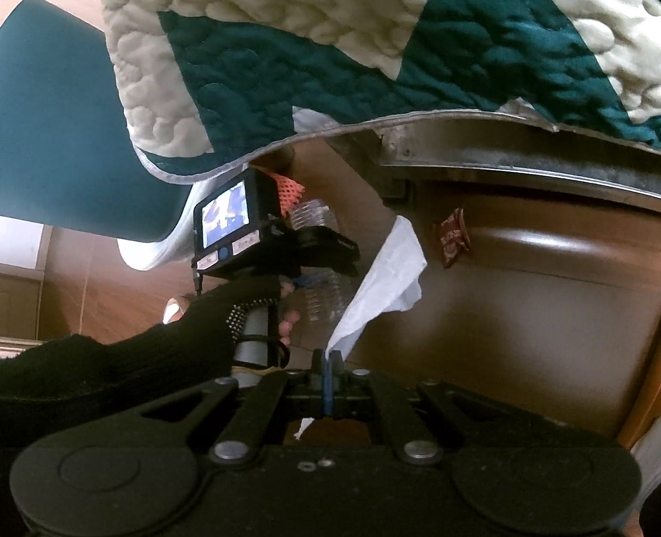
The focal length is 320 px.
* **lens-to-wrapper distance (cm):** 33
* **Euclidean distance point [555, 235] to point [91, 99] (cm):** 47
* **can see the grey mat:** No
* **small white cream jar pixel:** Not in the image
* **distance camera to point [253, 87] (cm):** 16
